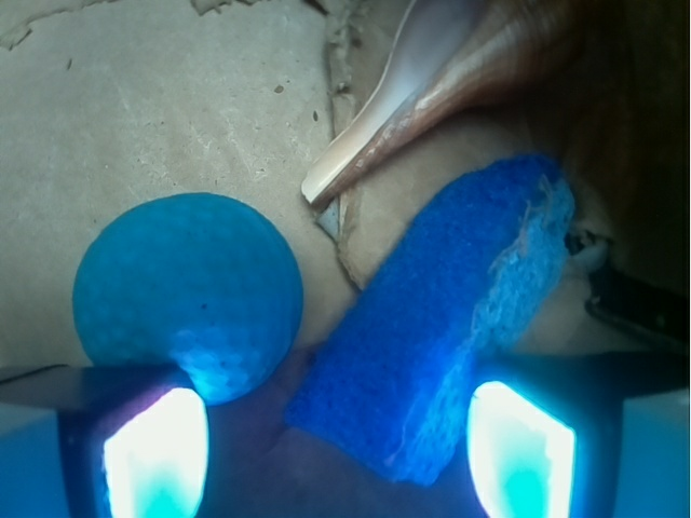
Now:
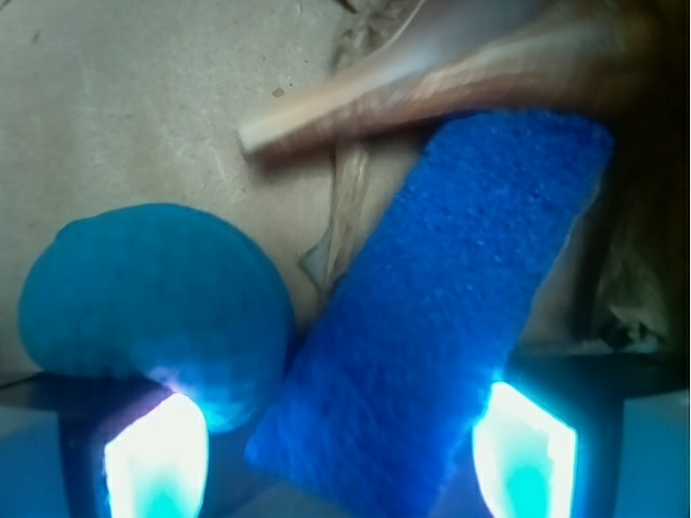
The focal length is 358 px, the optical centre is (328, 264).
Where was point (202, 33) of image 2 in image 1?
[210, 49]
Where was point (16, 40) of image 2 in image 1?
[54, 68]
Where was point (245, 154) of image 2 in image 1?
moved
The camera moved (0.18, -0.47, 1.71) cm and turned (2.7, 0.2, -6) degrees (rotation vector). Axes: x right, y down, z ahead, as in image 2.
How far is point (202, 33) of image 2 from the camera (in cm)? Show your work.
In image 1: (210, 49)
Lens distortion: too large to triangulate
Depth by eye ≈ 6.8 cm
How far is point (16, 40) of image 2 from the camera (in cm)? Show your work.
In image 1: (54, 68)
Lens distortion: too large to triangulate
Depth by eye ≈ 6.0 cm
